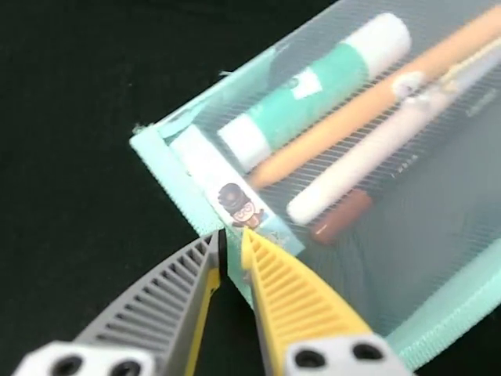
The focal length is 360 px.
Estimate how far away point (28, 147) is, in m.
0.146
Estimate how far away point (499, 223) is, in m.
0.143
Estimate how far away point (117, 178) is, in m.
0.146
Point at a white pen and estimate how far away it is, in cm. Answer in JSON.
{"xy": [368, 168], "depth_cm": 14.3}
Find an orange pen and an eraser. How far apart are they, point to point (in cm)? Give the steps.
Orange pen: at (376, 97), depth ~ 14.6 cm
Eraser: at (211, 168), depth ~ 13.6 cm
Difference in the image plane ~ 7.2 cm
Depth difference = 14.6 - 13.6 = 1.0 cm
Total distance = sqrt(difference in the image plane**2 + depth difference**2) = sqrt(7.2**2 + 1.0**2) = 7.3 cm
